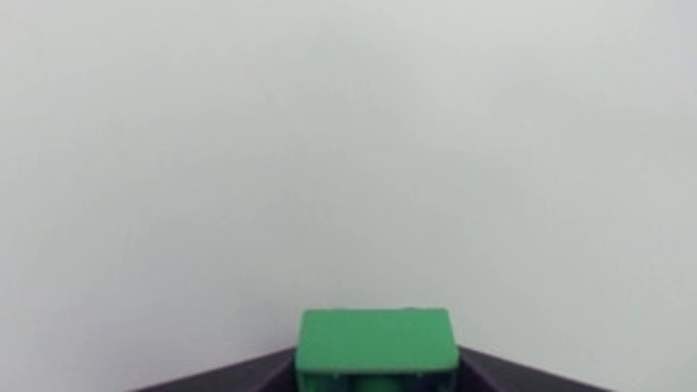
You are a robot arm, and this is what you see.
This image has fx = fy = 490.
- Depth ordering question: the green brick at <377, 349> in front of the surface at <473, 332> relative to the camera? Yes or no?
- Yes
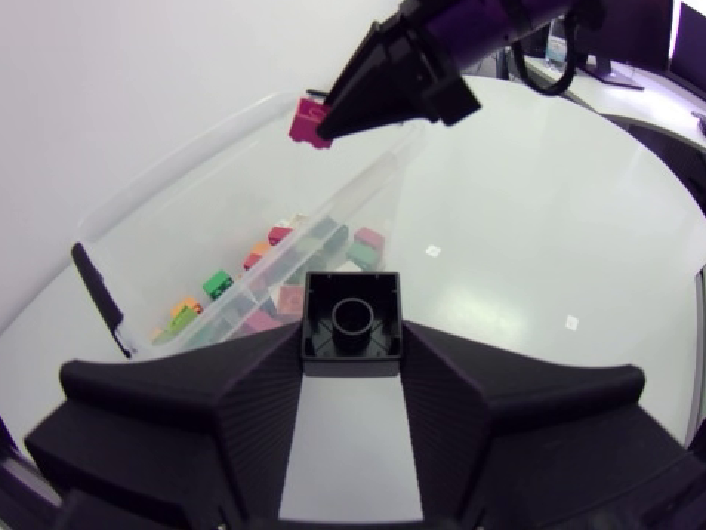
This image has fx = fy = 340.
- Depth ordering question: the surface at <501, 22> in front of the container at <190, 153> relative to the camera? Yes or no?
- Yes
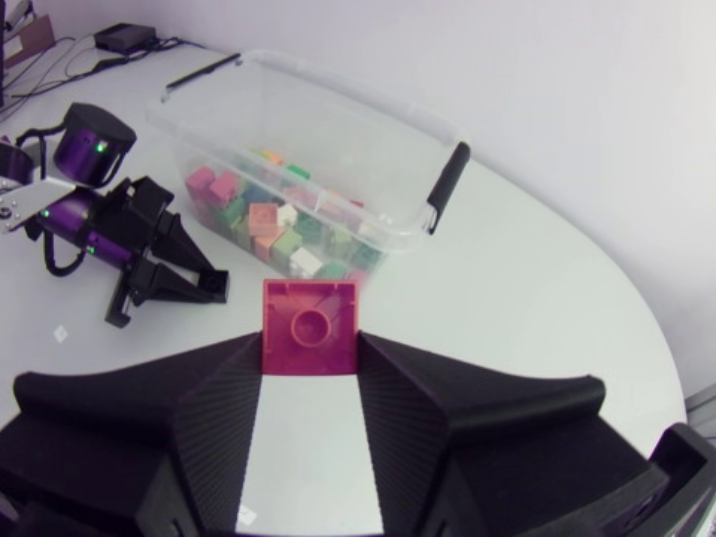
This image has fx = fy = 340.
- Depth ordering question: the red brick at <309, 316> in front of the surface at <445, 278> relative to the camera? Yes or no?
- Yes
